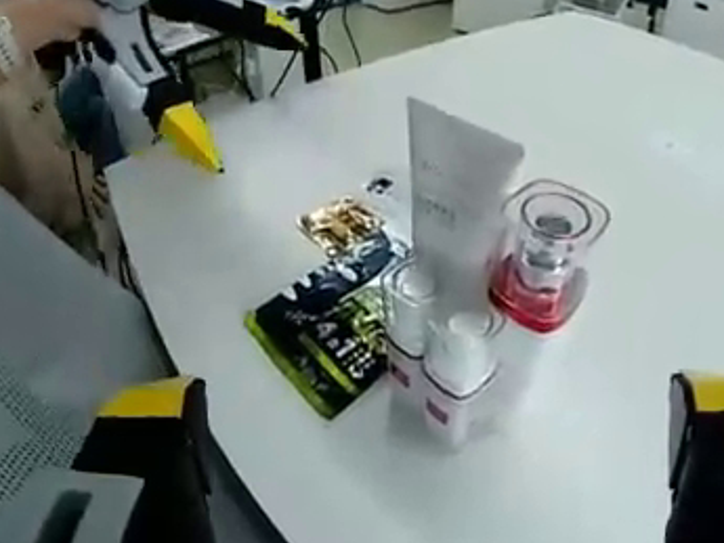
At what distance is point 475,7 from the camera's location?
2.528m

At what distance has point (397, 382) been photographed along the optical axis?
0.827ft

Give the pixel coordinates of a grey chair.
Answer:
(5, 374)

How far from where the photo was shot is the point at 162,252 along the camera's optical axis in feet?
1.326

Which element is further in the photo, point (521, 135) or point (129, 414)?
point (521, 135)

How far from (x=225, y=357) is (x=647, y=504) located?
30.2 cm

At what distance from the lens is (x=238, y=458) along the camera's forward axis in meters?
0.265

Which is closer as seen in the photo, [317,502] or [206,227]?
[317,502]

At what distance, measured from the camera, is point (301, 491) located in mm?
248

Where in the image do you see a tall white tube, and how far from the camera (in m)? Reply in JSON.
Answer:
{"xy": [456, 185], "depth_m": 0.181}

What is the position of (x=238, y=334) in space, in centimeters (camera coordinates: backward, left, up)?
(-33.4, 9.7, -5.1)

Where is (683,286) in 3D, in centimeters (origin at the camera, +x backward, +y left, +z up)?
(-31.1, -27.2, -2.5)

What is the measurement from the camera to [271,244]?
40.1 centimetres

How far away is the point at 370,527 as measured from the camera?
0.229m

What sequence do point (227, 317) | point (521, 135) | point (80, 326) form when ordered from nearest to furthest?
point (80, 326) < point (227, 317) < point (521, 135)

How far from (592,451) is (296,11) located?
62.6cm

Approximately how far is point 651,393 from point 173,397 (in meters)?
0.294

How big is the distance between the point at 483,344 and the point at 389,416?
12.0cm

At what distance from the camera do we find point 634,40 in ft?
2.499
